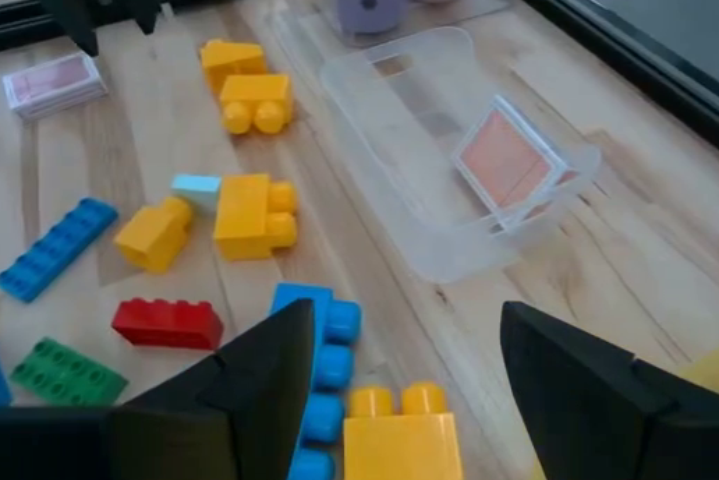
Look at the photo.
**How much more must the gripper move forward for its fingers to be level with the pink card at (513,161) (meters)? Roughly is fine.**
around 0.25 meters

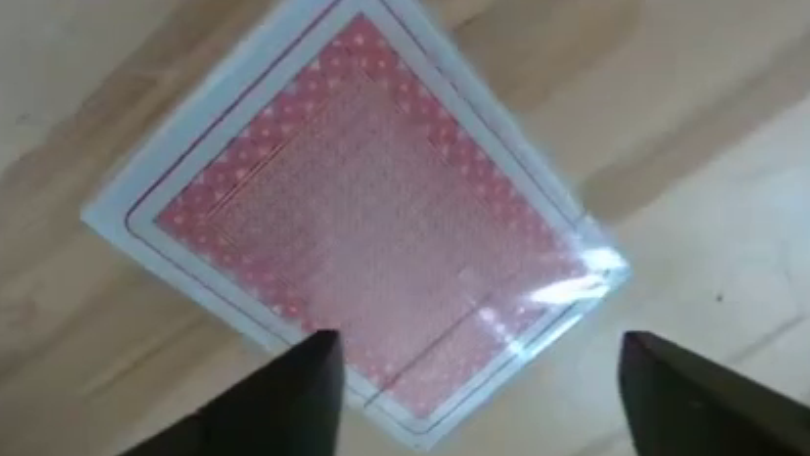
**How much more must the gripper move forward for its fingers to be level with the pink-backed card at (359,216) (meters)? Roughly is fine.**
around 0.04 meters

